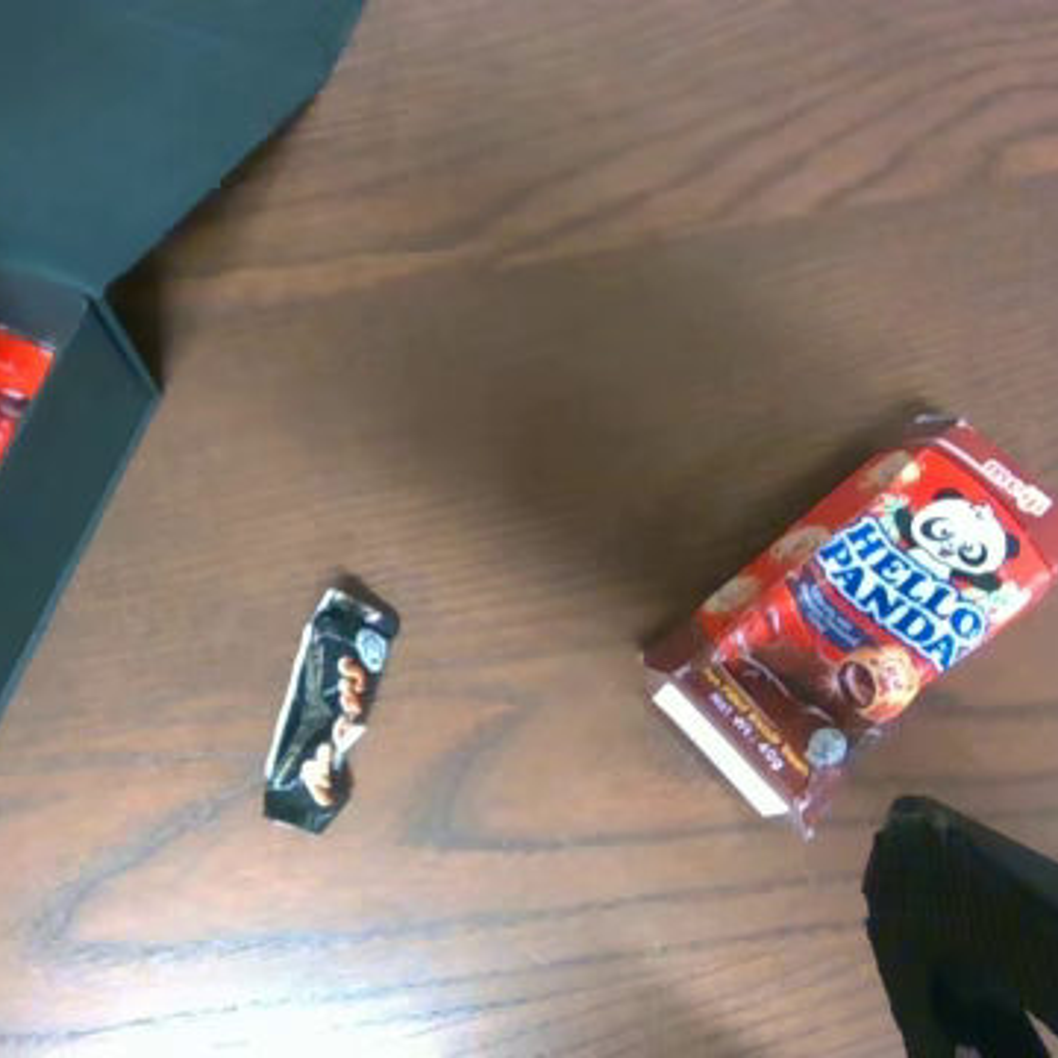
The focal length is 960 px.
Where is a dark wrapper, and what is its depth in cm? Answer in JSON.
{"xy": [354, 627], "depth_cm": 34.1}
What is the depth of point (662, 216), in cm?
40.4
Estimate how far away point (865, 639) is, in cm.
30.8
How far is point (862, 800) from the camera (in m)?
0.339
